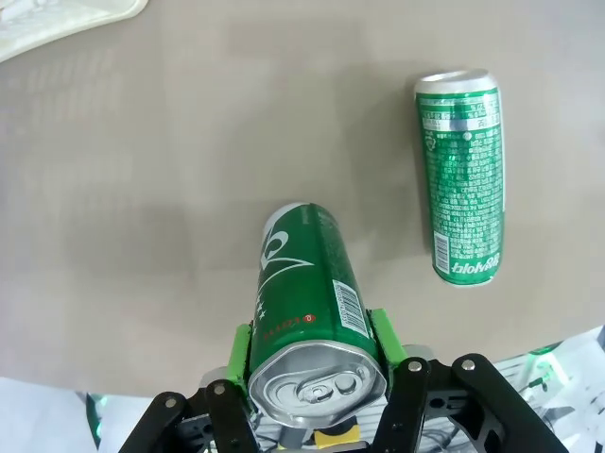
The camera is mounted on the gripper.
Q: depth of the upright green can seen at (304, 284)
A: about 139mm
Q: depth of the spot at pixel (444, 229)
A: about 207mm
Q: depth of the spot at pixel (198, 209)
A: about 215mm
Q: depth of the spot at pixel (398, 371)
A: about 101mm
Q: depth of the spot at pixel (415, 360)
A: about 103mm
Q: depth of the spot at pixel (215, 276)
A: about 238mm
